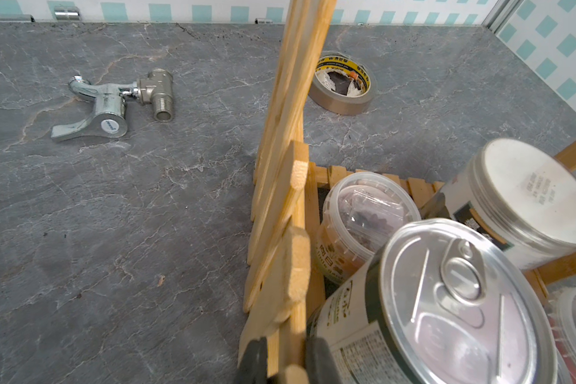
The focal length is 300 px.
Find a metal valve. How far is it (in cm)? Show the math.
Pixel: (150, 90)
Edges: (109, 83), (114, 137)
Span in the image = √((114 - 109)² + (137 - 83)²) = 54 px
Physical span ≈ 5.5 cm
Depth = focal length × physical span / span in the image = 300 × 5.5 / 54 = 30.6 cm
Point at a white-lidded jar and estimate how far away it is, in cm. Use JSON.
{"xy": [514, 195], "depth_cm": 19.0}
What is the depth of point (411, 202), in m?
0.21
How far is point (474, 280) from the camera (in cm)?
12.3
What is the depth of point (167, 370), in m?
0.20
